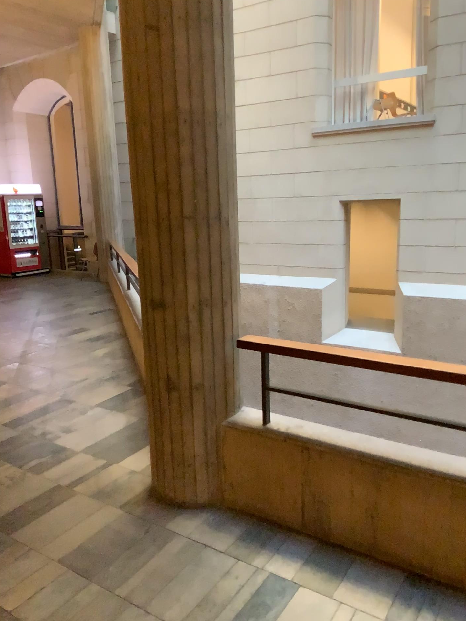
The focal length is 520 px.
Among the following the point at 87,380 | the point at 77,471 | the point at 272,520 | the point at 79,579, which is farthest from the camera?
the point at 87,380

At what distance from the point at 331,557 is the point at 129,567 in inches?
35.9

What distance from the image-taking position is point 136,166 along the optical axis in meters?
2.49

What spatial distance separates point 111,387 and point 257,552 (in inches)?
97.9

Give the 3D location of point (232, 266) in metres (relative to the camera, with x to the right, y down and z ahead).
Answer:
(0.00, -0.22, 2.68)

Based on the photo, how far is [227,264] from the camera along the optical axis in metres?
2.64

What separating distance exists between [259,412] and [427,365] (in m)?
0.95

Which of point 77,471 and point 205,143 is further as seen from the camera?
point 77,471

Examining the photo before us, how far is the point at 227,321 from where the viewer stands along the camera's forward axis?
2692mm

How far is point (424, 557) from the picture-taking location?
2257 millimetres

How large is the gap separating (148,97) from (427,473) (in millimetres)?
2048

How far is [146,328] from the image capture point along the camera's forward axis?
2.60 m

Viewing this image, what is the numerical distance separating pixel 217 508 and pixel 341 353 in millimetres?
1110

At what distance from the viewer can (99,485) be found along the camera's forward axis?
3028 millimetres

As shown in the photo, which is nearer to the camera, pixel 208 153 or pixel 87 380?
pixel 208 153

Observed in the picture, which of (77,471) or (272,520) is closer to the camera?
(272,520)

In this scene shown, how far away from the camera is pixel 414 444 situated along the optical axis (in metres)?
2.37

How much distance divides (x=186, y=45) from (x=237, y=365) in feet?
5.19

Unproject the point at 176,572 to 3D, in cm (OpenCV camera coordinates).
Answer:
(-25, 115, 232)

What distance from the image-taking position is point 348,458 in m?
2.38

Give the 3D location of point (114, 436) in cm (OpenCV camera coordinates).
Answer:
(-83, 88, 365)

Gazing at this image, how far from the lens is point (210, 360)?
2655 mm

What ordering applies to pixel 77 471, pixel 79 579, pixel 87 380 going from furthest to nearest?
1. pixel 87 380
2. pixel 77 471
3. pixel 79 579
